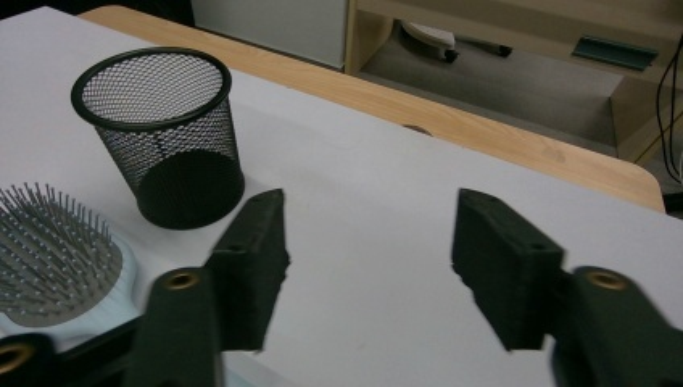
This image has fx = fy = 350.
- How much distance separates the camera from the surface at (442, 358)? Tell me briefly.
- The depth is 8.2 inches.
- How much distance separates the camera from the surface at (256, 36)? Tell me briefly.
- The depth is 64.1 inches.
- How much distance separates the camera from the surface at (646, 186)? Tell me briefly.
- The depth is 14.1 inches.
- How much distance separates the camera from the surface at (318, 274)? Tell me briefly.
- The depth is 9.5 inches.
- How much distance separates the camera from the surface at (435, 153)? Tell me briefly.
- The depth is 13.2 inches.
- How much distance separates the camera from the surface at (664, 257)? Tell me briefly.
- The depth is 10.7 inches.
